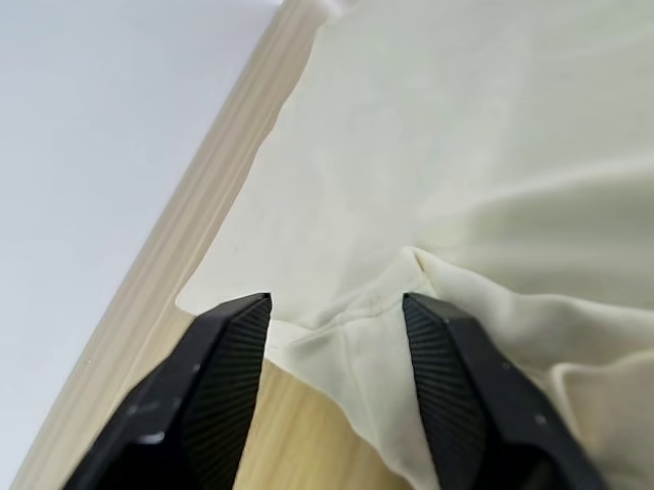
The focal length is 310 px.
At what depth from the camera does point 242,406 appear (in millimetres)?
77

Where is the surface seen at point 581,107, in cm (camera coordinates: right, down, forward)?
(10.4, -6.5, 12.9)

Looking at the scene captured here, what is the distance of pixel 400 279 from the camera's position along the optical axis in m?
0.111

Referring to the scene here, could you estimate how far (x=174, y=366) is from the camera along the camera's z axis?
60 millimetres

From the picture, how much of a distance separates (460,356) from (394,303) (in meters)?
0.047

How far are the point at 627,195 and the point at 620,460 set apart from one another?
0.084 m

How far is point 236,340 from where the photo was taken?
2.88 inches

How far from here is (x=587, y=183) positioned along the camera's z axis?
0.375 feet

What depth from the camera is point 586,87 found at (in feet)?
0.430

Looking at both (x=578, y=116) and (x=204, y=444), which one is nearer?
(x=204, y=444)

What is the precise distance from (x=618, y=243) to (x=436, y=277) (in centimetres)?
6.1

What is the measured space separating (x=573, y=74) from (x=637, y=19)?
0.108 feet

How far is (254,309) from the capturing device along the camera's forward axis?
0.282ft

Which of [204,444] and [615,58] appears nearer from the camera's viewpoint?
[204,444]

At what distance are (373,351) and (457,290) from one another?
3.5cm

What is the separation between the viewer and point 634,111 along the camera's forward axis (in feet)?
0.379

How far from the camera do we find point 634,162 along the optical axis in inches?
4.24

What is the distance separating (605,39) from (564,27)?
0.022 metres

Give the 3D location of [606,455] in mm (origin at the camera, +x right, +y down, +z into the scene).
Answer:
(73, 52, 82)

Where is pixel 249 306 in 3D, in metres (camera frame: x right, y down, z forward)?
(-0.023, 0.012, 0.083)

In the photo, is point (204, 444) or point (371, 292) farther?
point (371, 292)
